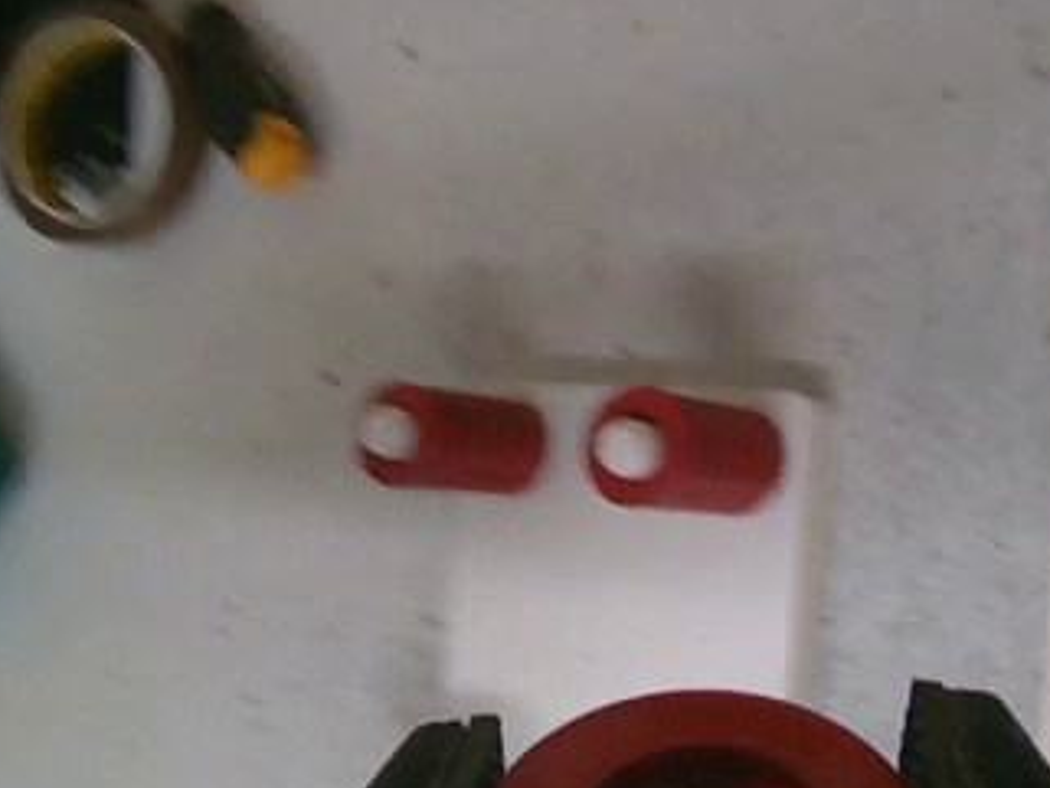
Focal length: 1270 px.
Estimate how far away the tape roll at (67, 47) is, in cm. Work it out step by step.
Physical size ≈ 9.6 cm
Opposite edges: (103, 1), (103, 240)
Apparent size = 240 − 1 = 239 px
Depth = focal length × physical size ÷ apparent size = 1270 × 9.6 ÷ 239 = 51.0 cm
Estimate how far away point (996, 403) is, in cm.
32.9
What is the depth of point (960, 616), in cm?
32.7
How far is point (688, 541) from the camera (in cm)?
36.3
